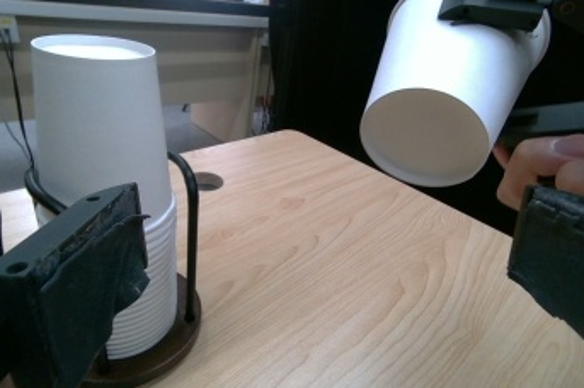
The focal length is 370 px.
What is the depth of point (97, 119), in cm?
16.8
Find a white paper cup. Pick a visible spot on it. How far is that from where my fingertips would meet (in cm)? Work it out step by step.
Where the fingertips would meet: pixel (322, 197), depth ~ 11.2 cm
White paper cup: pixel (455, 67), depth ~ 14.0 cm
Forward = object depth - fingertip depth = 14.0 - 11.2 = 2.8 cm
Right of the fingertips ~ 5.4 cm
Down from the fingertips ~ -4.9 cm
Distance = sqrt(forward**2 + right**2 + down**2) = sqrt(2.8**2 + 5.4**2 + (-4.9)**2) = 7.8 cm
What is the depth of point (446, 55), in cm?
14.4
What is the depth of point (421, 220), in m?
0.473
